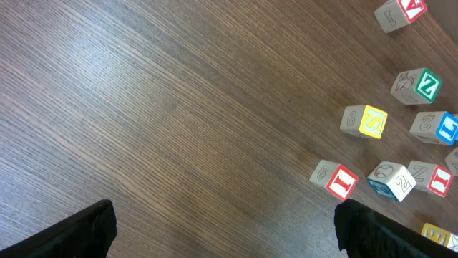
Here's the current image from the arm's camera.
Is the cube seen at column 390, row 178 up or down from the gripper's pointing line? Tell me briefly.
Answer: The gripper should go down.
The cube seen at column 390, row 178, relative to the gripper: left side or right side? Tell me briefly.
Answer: Hmm, right.
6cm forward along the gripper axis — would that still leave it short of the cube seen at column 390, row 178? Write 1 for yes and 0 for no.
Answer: 1
